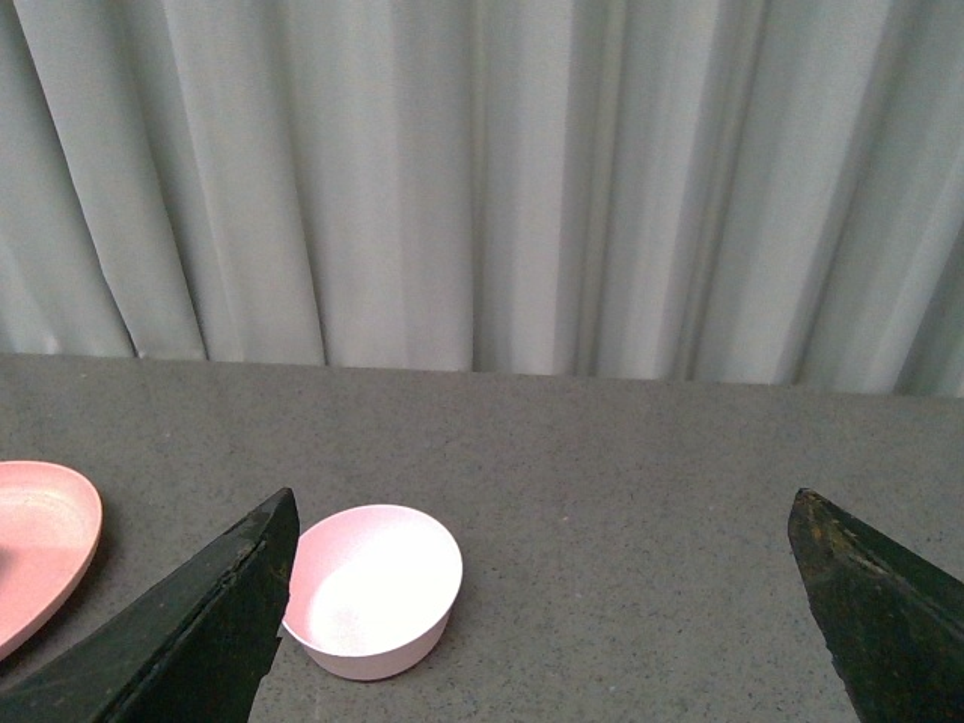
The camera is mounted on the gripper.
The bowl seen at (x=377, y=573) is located 38 centimeters from the end effector's fingertips.
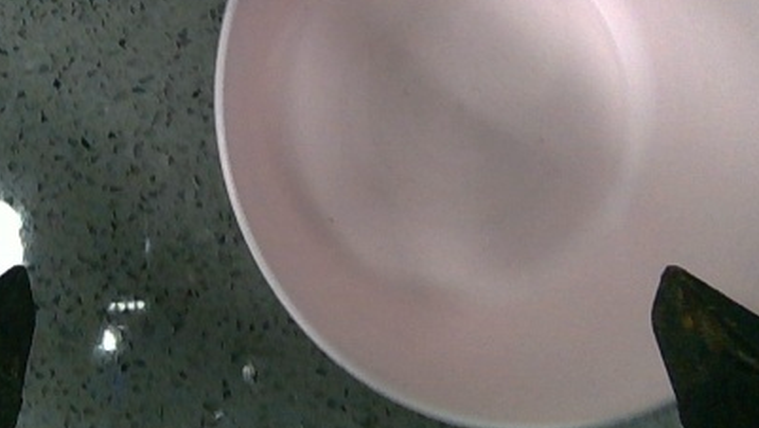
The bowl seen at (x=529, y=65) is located 10 centimeters from the end effector's fingertips.
